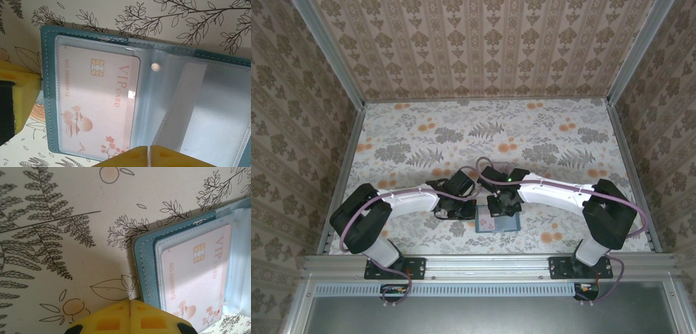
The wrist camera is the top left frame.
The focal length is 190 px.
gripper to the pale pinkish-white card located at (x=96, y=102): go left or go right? left
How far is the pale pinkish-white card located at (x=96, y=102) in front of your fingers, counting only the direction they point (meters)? 0.044
